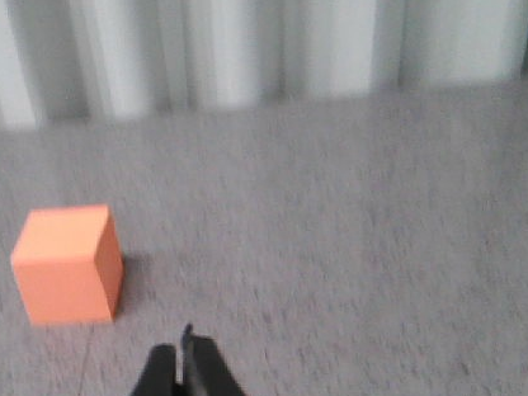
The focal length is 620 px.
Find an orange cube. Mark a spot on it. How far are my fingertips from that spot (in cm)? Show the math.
Where the fingertips would meet: pixel (188, 387), depth ≈ 11.7 cm
Orange cube: pixel (67, 262), depth ≈ 42.2 cm
Forward = object depth - fingertip depth = 42.2 - 11.7 = 30.5 cm
Right of the fingertips ≈ -7.4 cm
Down from the fingertips ≈ -0.1 cm
Total distance = sqrt(forward^2 + right^2 + down^2) = sqrt(30.5^2 + (-7.4)^2 + (-0.1)^2) = 31.4 cm
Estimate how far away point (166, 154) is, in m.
0.646
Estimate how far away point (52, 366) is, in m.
0.422
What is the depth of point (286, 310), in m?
0.438
